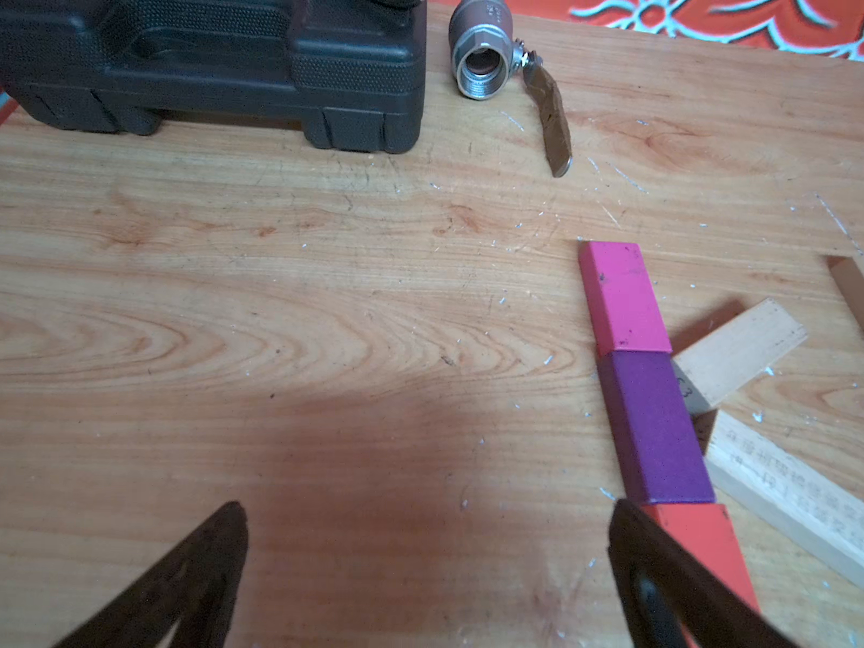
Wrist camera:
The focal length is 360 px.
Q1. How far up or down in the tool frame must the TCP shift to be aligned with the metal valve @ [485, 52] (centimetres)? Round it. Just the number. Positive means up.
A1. 13

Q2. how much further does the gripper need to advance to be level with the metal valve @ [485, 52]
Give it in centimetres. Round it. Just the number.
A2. 25

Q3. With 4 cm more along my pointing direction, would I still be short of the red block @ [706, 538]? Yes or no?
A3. no

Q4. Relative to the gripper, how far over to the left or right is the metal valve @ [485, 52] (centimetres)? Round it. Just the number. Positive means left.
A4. -4

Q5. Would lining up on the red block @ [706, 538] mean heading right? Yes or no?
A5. yes

